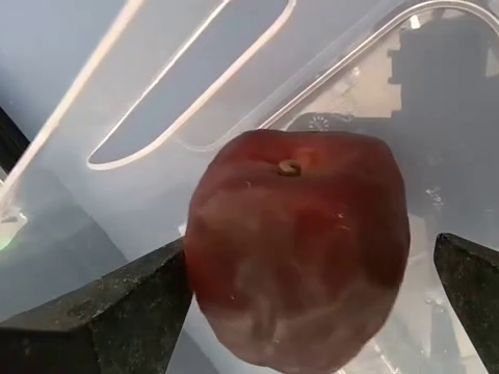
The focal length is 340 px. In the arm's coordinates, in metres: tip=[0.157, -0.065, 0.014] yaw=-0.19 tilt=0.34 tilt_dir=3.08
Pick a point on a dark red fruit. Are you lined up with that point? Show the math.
Dark red fruit: at (296, 259)
Spot straight below the gripper: (325, 248)
Error right in the image ≈ 0.000 m
Error up in the image ≈ 0.013 m, ignoring height (the point only appears below the landing spot because of the viewpoint)
Image right, in the arm's axes = (cos(yaw), sin(yaw)) = (cos(-0.19), sin(-0.19)) = (0.982, -0.189)
Image up, in the arm's axes = (-sin(yaw), cos(yaw)) = (0.189, 0.982)
Move = error right × image right + error up × image up = 0.000 × (0.982, -0.189) + 0.013 × (0.189, 0.982) = (0.002, 0.013) m
New position = tip + move = (0.157, -0.065) + (0.002, 0.013) = (0.159, -0.052) m
Distance to move = √(0.002² + 0.013²) = 0.013 m
Lined up (within 0.02 m)? 0.013 < 0.02, so yes
